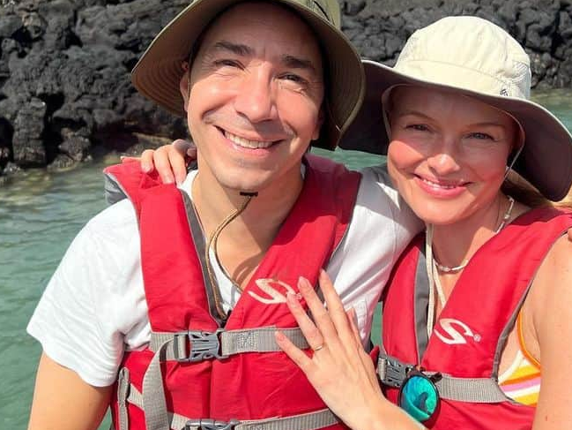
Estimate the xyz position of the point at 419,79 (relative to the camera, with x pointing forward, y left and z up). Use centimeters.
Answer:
(195, -36, 37)

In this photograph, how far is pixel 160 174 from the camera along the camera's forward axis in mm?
2298

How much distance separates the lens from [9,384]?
18.3 feet

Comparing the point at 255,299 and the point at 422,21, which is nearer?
the point at 255,299

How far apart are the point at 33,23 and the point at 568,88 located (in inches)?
531

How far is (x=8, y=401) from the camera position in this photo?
539 centimetres

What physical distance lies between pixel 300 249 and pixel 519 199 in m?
0.74

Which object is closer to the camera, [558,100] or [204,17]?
[204,17]

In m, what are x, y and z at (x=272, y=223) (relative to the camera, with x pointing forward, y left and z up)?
(2.24, 0.04, -0.03)

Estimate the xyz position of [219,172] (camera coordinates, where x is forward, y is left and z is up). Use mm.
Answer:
(1975, 181, 117)

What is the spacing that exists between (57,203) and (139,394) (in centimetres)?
839

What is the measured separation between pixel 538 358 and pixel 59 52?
12.9 meters

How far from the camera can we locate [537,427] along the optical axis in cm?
176

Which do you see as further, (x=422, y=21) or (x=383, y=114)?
(x=422, y=21)

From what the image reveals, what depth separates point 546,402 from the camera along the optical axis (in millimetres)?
1737

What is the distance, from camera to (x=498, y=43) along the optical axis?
6.52ft

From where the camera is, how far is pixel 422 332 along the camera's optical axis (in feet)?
7.24

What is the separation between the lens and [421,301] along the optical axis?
2.21 m

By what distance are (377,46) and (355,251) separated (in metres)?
15.7

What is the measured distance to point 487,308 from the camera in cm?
195

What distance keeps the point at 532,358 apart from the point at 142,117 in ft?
38.2
